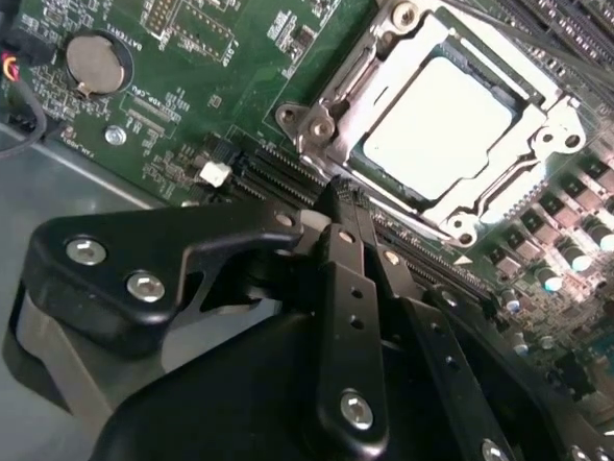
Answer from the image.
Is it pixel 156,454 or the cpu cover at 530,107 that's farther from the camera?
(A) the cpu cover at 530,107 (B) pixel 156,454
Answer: (A)
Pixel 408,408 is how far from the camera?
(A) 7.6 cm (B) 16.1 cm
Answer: (A)
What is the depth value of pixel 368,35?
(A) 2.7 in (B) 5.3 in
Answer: (B)
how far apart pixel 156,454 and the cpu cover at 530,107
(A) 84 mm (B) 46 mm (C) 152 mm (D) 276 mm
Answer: (C)
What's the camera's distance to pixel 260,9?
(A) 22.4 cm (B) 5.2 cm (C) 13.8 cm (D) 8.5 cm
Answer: (C)
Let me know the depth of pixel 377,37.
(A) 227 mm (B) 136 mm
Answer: (B)
